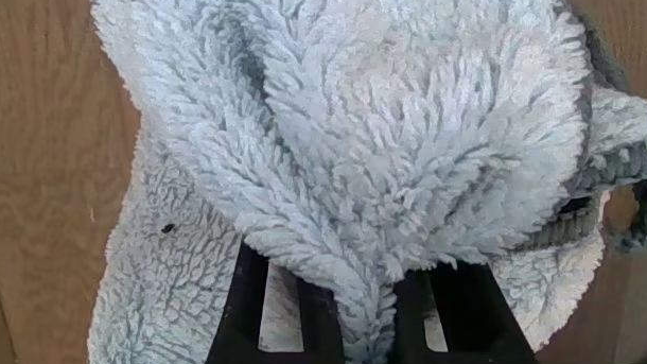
1. In this image, which is closer: the surface at x=624, y=283 or the surface at x=597, y=10?
(1) the surface at x=624, y=283
(2) the surface at x=597, y=10
2
2. please estimate depth for the surface at x=34, y=317
(1) 301 mm
(2) 538 mm
2
3. What distance is the surface at x=93, y=201 from the camera at?
(1) 1485 mm
(2) 1026 mm
(3) 490 mm
(4) 709 mm
3
4. Guess how far the surface at x=56, y=148 is from the lens.
(1) 469 mm
(2) 1619 mm
(3) 871 mm
1
5. how far away is the surface at x=57, y=287 from the camera in this shot
(1) 180 mm
(2) 307 mm
(3) 898 mm
(4) 525 mm
4
